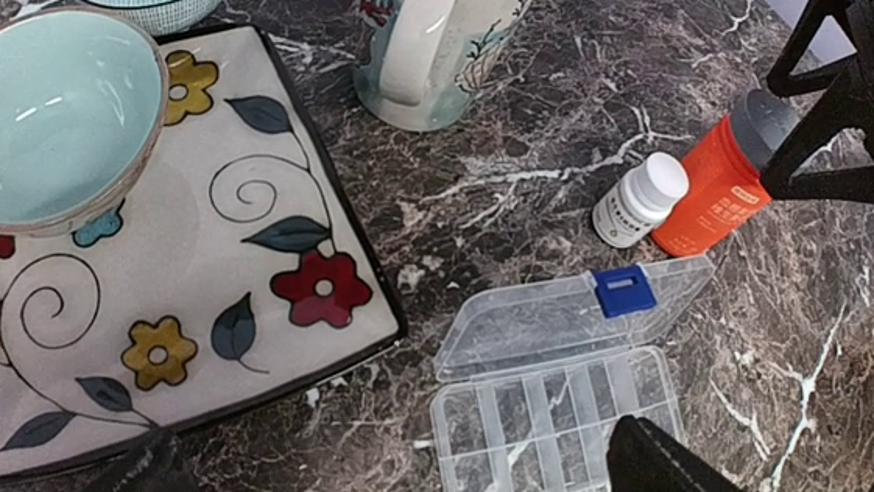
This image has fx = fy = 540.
Prompt: Suppose the picture were reflected as in a mirror. Where would the gripper sit relative to the blue latch, right or left?
Response: right

Prompt: Would you agree or disagree with calling it a mistake to say the orange bottle at [725, 162] is right of the gripper from the camera's view?
Response: disagree

Prompt: If a gradient fades the image to black at its bottom edge, which of the small white bottle at [648, 190] or the blue latch would be dimmed more?
Response: the blue latch

Prompt: Of the two sideways gaps around the blue latch, is the gap to the left border the smaller one?
Response: no

Prompt: Which side of the gripper, from the camera's view, would an incorrect description put the orange bottle at [725, 162] on, left or right?
Response: left

